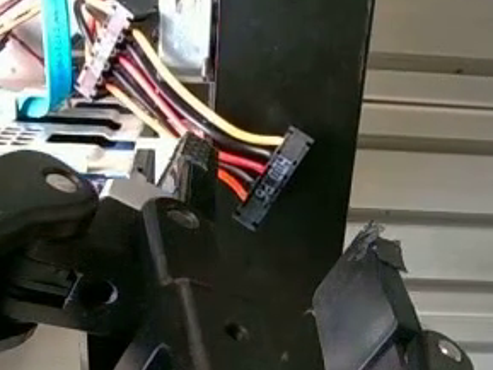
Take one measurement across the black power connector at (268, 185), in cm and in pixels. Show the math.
True size: about 2.5 cm
Endpoints: (243, 225), (303, 133)
Size in the image = sqrt((303 - 243)^2 + (225 - 133)^2) = 110 px
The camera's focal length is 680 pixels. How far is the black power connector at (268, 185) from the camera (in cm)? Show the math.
Distance from the camera = focal length * true size / size in the image = 680 * 2.5 / 110 = 15.5 cm
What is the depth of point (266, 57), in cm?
15.4
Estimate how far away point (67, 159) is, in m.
0.191
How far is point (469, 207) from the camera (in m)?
0.363
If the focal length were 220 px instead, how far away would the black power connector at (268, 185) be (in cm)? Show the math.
Distance from the camera = focal length * true size / size in the image = 220 * 2.5 / 110 = 5.0 cm
